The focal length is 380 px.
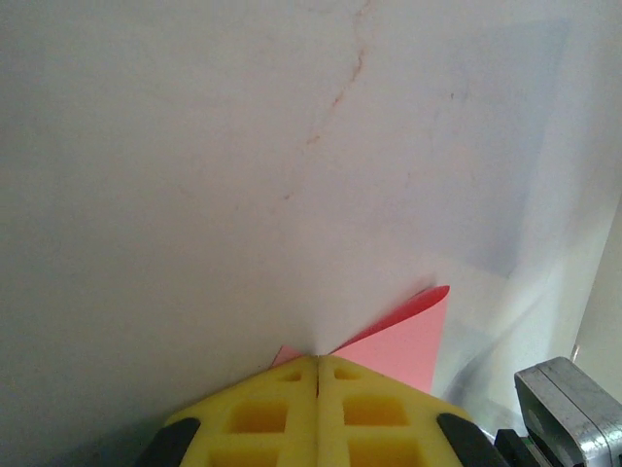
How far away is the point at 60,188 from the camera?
0.150 ft

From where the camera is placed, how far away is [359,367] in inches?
3.27

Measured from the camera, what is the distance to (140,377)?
6.0cm

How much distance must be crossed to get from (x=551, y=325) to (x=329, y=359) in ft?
1.139

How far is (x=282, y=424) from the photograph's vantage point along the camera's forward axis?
2.83 inches

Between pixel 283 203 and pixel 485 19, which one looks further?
pixel 485 19

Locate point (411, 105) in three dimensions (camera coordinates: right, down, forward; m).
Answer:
(0.025, -0.031, 0.094)

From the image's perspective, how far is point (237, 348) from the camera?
7.4 cm

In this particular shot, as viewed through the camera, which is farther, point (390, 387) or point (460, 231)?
point (460, 231)

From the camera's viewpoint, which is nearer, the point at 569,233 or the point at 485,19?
the point at 485,19

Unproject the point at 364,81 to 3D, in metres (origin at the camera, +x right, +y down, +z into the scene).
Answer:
(0.011, -0.032, 0.079)

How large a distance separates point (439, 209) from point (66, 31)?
105 mm

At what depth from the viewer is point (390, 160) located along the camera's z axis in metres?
0.094

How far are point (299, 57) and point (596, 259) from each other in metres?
0.547

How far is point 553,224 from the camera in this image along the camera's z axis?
245 millimetres

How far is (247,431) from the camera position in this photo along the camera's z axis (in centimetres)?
6.9

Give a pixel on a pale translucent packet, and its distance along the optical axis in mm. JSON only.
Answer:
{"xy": [515, 146], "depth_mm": 155}

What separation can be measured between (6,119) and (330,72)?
2.03 inches
